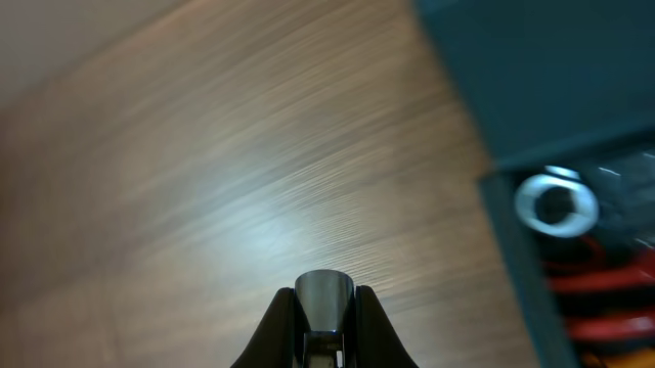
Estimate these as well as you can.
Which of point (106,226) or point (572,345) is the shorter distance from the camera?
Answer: point (572,345)
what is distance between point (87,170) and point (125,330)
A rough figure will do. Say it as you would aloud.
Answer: twenty centimetres
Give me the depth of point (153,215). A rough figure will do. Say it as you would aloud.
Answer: thirty-eight centimetres
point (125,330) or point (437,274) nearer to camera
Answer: point (437,274)
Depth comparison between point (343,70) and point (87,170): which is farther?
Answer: point (87,170)
